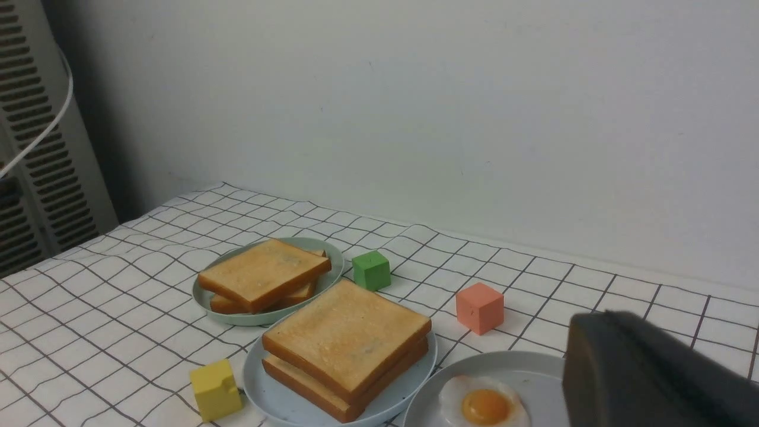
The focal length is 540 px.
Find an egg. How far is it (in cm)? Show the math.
Position in the image: (481, 402)
Opposite edges: (439, 401), (520, 401)
Apparent size = 520 - 439 = 81 px
Physical size ≈ 6.9 cm
Depth = focal length × physical size / apparent size = 540 × 6.9 / 81 = 46.0 cm
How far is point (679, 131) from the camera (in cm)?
55.7
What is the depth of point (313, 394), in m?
0.484
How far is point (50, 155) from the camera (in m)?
1.130
